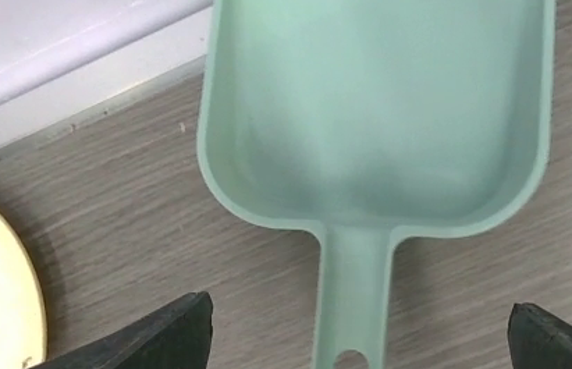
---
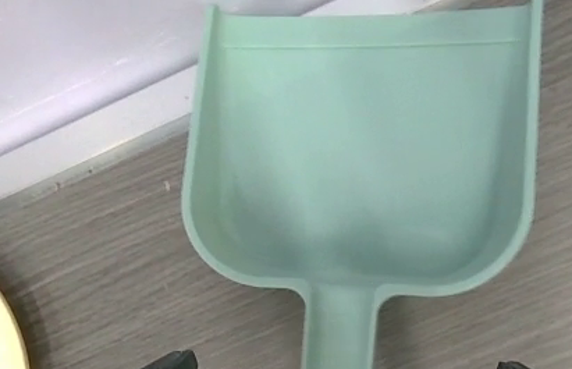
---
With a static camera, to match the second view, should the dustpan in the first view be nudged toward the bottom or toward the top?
Toward the bottom
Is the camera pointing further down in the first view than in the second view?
Yes
